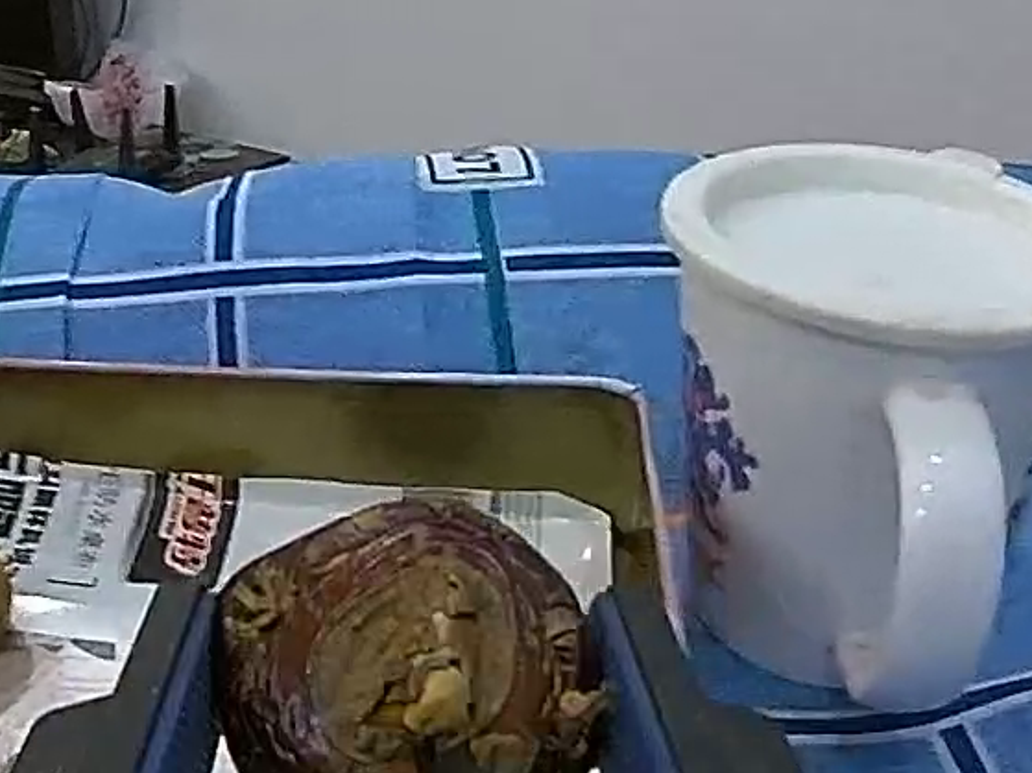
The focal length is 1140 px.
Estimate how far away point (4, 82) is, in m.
1.814
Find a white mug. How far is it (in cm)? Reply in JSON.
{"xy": [892, 320], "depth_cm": 18.3}
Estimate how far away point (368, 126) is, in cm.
154.7
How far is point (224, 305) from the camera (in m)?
0.326
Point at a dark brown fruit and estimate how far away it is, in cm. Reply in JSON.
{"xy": [408, 668], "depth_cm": 10.1}
